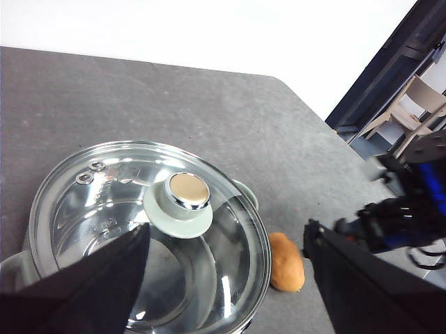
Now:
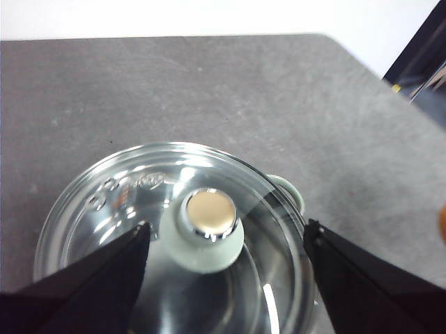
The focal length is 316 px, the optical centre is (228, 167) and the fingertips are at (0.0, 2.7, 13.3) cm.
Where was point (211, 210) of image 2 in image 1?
[189, 187]
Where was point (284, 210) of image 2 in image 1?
[247, 215]
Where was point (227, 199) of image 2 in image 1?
[202, 182]
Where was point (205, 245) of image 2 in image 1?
[180, 217]
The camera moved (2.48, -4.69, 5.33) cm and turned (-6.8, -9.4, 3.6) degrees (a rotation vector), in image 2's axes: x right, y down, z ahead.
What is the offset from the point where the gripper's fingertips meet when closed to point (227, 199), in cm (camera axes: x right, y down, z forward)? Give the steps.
Same point in image 1: (202, 182)
Lens distortion: small
Corrected for the turn = (202, 182) rotated by (6.8, 9.4, -3.6) degrees = (254, 144)
Disparity in y = 144 − 199 = -55 px
Pixels from centre = 144 − 167 = -23 px
Depth = (focal length × move down − pixels from centre × move ahead) / disparity = (316 × (-4.69) − (-23) × 5.33) / (-55) = (-1482.04 − (-122.59)) / (-55) = -1359.45 / (-55) = 24.7 cm
Right of the camera = (x − centre x) × depth / focal length = (227 − 228) × 24.7 / 316 = -0.1 cm
Down from the camera = (y − centre y) × depth / focal length = (199 − 167) × 24.7 / 316 = 2.5 cm
Offset = (right, down, depth) − fingertips = (-0.1, 2.5, 24.7) − (0.0, 2.7, 13.3) = (-0.1, -0.2, 11.4) cm
Is that point where the fingertips would close? no
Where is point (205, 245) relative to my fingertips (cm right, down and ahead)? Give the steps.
Same point in image 1: (180, 217)
Lens distortion: small
Corrected for the turn = (180, 217) rotated by (6.8, 9.4, -3.6) degrees = (234, 180)
Disparity in y = 180 − 245 = -65 px
Pixels from centre = 180 − 167 = 13 px
Depth = (focal length × move down − pixels from centre × move ahead) / disparity = (316 × (-4.69) − 13 × 5.33) / (-65) = (-1482.04 − 69.29) / (-65) = -1551.33 / (-65) = 23.9 cm
Right of the camera = (x − centre x) × depth / focal length = (205 − 228) × 23.9 / 316 = -1.7 cm
Down from the camera = (y − centre y) × depth / focal length = (245 − 167) × 23.9 / 316 = 5.9 cm
Offset = (right, down, depth) − fingertips = (-1.7, 5.9, 23.9) − (0.0, 2.7, 13.3) = (-1.7, 3.2, 10.6) cm
Is that point where the fingertips would close? no
